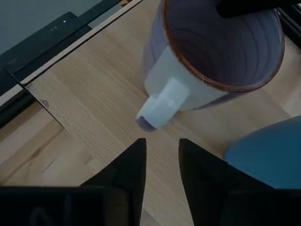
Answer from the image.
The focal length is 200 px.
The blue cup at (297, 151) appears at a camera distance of 12.0 cm.
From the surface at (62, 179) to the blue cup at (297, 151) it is 29.8 cm.
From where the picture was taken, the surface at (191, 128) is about 21.9 cm away.
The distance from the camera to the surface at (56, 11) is 135.1 cm.
